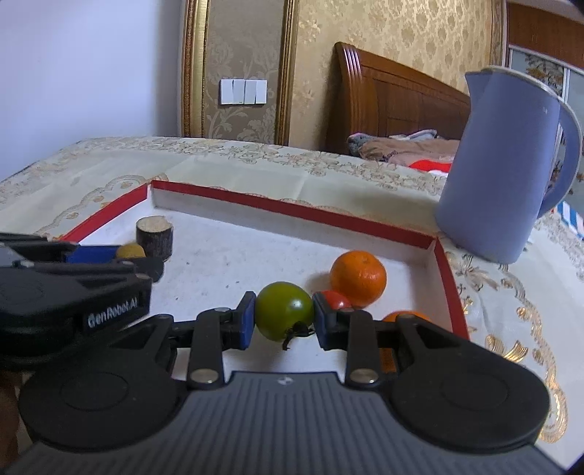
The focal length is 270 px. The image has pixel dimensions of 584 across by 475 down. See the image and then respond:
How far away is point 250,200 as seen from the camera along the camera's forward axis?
26.7cm

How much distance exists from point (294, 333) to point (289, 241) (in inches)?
5.64

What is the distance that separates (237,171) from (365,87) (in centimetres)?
92.3

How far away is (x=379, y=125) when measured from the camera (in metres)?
1.133

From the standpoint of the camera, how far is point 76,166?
42.7cm

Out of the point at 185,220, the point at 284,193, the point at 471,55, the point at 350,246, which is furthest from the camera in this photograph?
the point at 471,55

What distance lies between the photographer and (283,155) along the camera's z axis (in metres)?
0.505

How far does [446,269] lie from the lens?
0.194 m

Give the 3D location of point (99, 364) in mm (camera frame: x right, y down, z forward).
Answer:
(-47, 34, 51)

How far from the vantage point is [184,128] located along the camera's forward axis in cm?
80.6

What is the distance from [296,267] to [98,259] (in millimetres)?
156

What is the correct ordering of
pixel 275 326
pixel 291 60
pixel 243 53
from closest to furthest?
1. pixel 275 326
2. pixel 243 53
3. pixel 291 60

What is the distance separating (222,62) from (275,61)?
201 millimetres

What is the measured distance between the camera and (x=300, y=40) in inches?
34.76

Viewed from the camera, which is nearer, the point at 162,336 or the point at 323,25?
the point at 162,336

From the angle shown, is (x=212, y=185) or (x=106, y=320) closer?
(x=106, y=320)

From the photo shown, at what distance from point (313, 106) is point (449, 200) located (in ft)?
2.952

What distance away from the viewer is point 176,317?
0.175 meters

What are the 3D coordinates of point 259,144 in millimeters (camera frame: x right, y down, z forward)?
(-52, -180, 549)

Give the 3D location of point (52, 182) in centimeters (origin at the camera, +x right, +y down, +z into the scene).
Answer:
(-42.6, -8.9, 35.8)

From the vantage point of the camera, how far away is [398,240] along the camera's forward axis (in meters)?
0.240

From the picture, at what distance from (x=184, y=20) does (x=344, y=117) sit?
73.4 cm

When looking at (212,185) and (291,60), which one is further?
(291,60)
